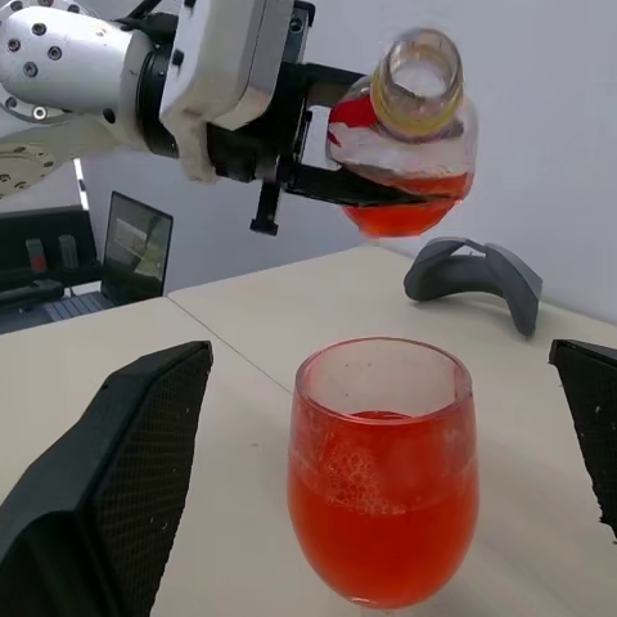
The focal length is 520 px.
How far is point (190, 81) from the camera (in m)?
0.176
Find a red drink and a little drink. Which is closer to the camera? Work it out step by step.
Red drink: pixel (383, 521), depth ≈ 18.0 cm
Little drink: pixel (396, 214), depth ≈ 22.8 cm
Compare the depths: 18.0 < 22.8
Answer: red drink
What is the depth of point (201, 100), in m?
0.183
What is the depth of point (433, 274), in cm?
66.0
